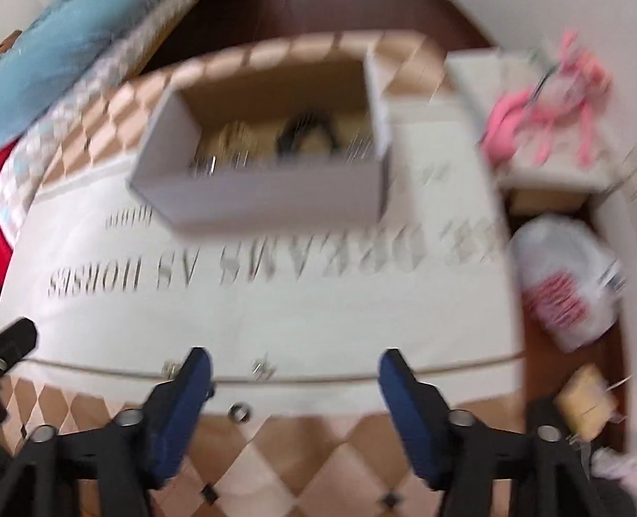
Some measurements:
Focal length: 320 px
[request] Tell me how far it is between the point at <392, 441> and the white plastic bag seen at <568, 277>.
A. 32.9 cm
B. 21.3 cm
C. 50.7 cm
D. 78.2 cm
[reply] C.
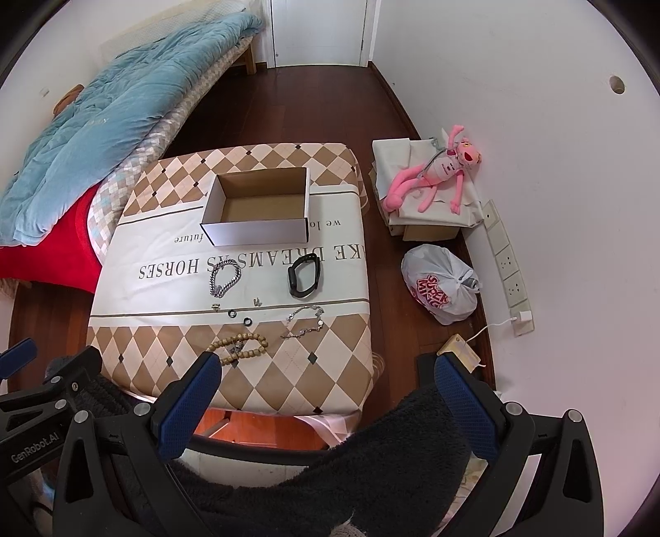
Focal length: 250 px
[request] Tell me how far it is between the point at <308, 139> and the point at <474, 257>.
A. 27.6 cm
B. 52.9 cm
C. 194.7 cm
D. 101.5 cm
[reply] D.
